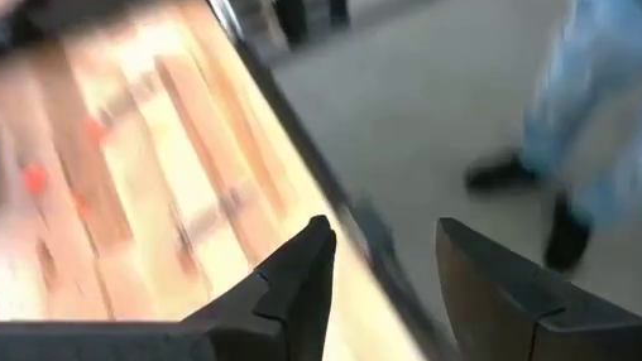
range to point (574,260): 42 in
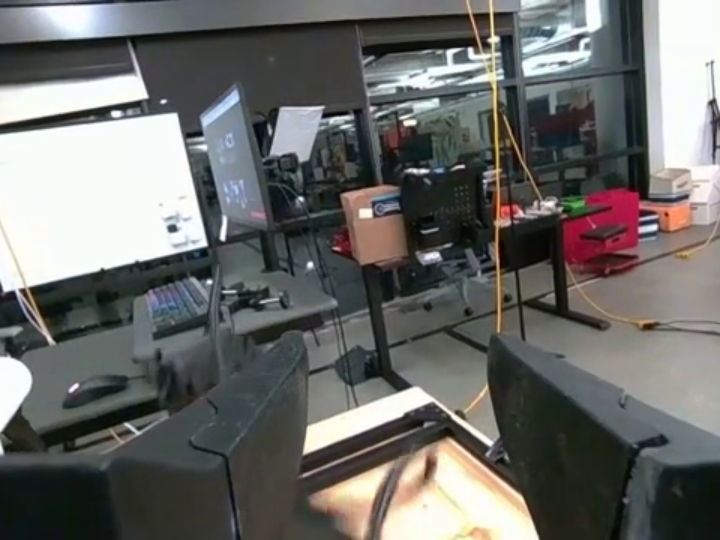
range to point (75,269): 111 in
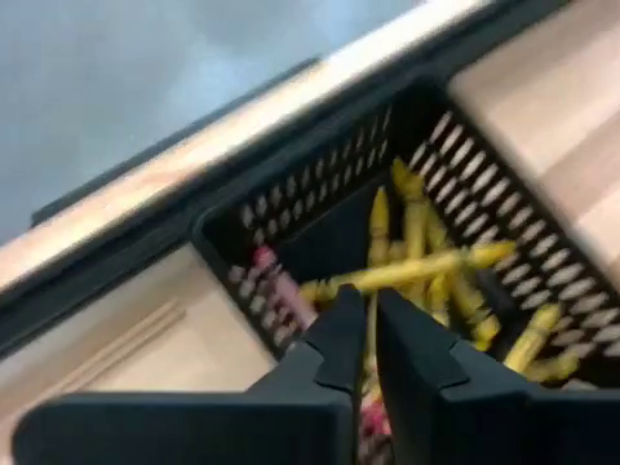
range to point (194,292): 7 in
